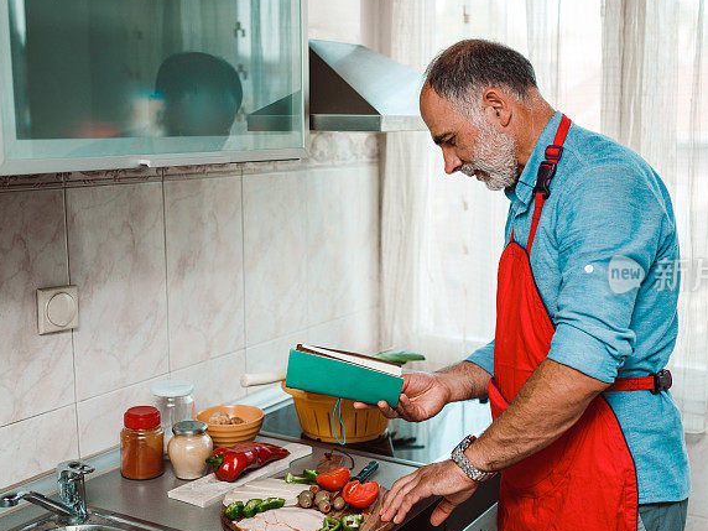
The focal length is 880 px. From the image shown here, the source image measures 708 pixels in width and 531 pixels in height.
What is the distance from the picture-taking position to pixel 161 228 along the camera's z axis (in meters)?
2.01

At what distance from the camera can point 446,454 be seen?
1991 millimetres

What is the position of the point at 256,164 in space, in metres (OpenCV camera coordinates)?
(-0.25, -0.26, 2.31)

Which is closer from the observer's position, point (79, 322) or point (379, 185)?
point (79, 322)

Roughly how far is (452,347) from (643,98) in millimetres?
924

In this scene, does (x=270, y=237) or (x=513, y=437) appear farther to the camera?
(x=270, y=237)

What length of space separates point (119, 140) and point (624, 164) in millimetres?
816

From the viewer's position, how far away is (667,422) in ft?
5.00

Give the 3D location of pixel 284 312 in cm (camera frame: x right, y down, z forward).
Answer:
(-19, 13, 243)

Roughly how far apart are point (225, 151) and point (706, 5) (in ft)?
4.37

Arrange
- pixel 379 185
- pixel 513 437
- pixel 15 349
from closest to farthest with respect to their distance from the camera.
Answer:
pixel 513 437
pixel 15 349
pixel 379 185

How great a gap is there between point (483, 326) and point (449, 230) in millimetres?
305

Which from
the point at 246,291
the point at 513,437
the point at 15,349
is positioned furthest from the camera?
the point at 246,291

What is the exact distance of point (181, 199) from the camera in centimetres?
206

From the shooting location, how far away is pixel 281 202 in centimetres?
238

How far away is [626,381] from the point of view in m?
1.51

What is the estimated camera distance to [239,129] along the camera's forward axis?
5.52 ft

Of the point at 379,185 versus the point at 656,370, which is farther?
the point at 379,185

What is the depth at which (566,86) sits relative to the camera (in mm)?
2430

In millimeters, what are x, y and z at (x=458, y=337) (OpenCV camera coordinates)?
(321, 220, 2693)

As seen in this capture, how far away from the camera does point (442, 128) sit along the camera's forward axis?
5.12ft

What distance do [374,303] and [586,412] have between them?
1377 mm

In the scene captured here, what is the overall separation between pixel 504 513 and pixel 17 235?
1.06 meters
